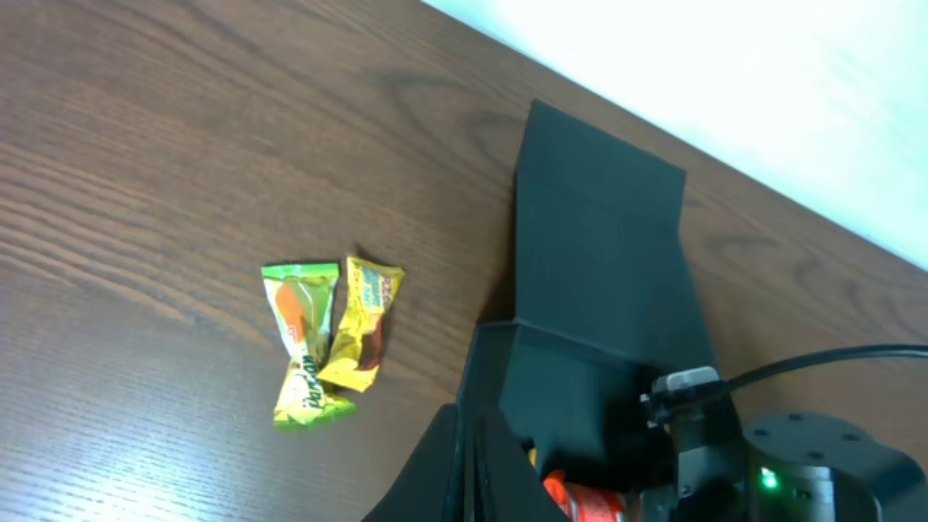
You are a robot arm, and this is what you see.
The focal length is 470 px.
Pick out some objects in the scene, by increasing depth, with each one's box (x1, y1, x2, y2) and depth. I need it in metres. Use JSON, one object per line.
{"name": "yellow snack packet", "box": [319, 257, 405, 392], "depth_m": 0.345}
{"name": "green and yellow packet", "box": [261, 262, 355, 428], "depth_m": 0.356}

